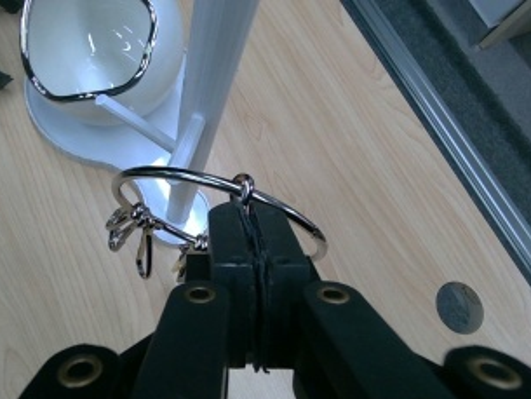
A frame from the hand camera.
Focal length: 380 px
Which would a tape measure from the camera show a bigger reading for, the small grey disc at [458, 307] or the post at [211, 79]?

The small grey disc.

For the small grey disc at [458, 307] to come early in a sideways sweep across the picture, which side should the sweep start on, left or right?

Right.

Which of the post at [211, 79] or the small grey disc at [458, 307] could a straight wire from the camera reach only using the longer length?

The small grey disc.

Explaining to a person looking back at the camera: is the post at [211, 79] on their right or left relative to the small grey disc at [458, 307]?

Right.

